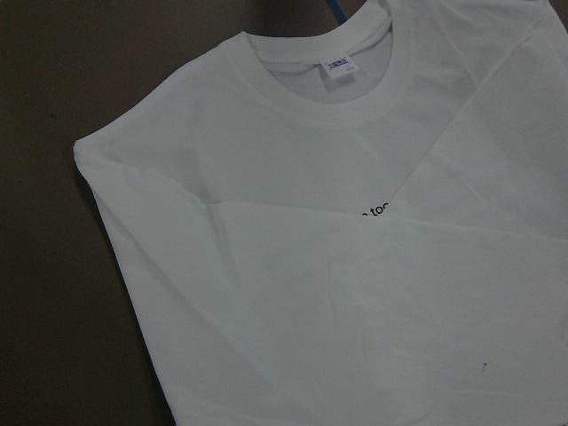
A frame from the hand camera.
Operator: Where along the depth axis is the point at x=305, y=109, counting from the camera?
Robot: ~37.0 centimetres
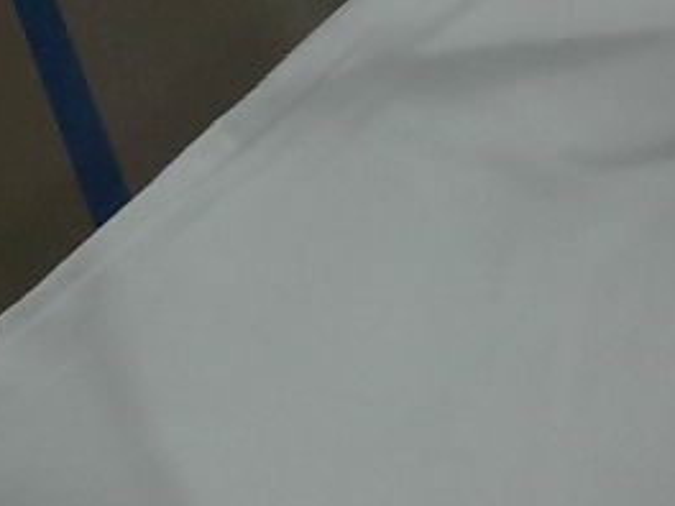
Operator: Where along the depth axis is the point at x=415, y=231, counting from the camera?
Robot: ~26.2 centimetres
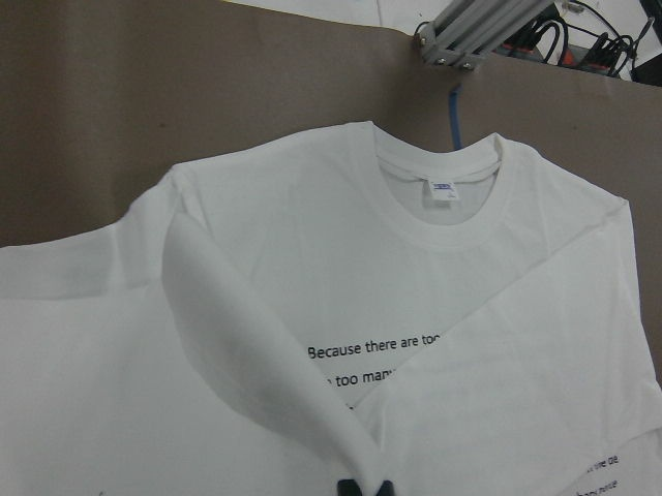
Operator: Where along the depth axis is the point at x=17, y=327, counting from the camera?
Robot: ~28.7 centimetres
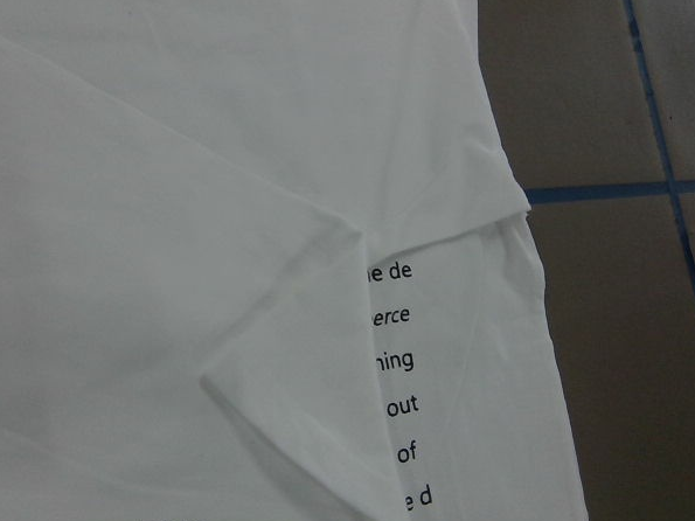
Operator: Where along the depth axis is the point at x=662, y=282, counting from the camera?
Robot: ~39.5 centimetres
